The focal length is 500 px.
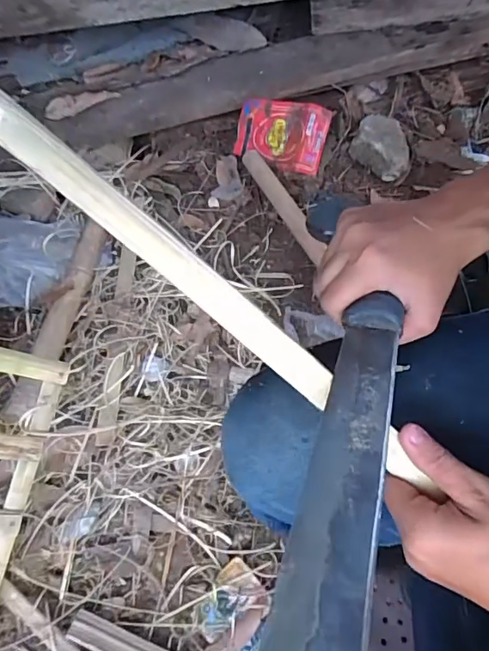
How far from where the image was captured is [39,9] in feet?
2.788

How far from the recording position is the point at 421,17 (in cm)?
96.4

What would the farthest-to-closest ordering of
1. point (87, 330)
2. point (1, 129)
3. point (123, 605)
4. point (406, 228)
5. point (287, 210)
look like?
point (287, 210), point (87, 330), point (123, 605), point (406, 228), point (1, 129)

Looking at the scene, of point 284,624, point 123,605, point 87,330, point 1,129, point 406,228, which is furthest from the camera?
point 87,330

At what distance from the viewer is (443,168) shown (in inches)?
38.48

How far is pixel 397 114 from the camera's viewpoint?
1040 millimetres

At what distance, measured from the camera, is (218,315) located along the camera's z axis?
0.290 meters

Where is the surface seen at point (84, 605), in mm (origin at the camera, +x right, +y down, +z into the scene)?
(-207, 366, 694)

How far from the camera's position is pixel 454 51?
0.996m

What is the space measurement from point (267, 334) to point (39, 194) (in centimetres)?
90.1

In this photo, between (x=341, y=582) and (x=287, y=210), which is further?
(x=287, y=210)

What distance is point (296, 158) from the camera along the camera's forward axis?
1.007m

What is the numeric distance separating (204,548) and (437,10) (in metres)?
1.074

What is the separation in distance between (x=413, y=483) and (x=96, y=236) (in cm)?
85.7

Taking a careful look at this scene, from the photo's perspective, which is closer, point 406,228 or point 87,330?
point 406,228

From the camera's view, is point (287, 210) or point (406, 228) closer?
point (406, 228)

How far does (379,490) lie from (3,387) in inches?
29.94

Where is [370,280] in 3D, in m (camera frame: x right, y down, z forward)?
(0.079, -0.029, 0.304)

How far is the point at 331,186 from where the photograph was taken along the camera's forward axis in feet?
3.257

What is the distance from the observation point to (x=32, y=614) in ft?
2.249

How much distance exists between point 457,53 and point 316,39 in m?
0.305

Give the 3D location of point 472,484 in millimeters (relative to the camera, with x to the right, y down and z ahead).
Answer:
(129, 89, 276)

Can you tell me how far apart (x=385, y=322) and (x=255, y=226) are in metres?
0.700
